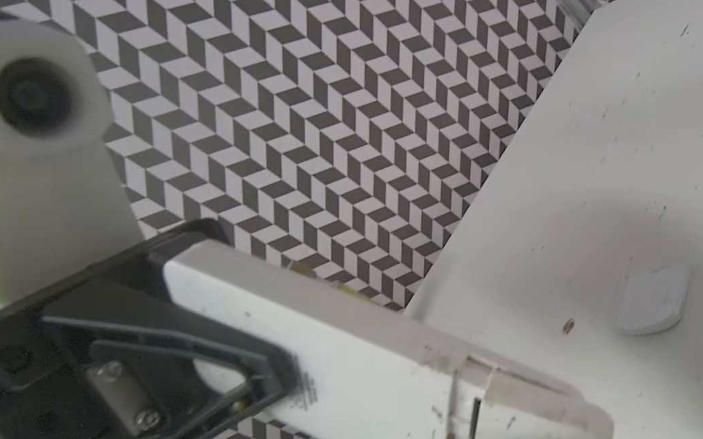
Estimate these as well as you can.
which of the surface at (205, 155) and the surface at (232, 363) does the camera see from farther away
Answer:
The surface at (205, 155)
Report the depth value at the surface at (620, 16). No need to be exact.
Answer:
488 mm
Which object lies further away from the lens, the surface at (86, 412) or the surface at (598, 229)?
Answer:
The surface at (598, 229)
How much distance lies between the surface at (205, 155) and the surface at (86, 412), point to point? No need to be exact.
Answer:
453 mm
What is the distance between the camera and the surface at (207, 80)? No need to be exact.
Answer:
610 mm
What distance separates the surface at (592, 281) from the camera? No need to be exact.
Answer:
280 mm
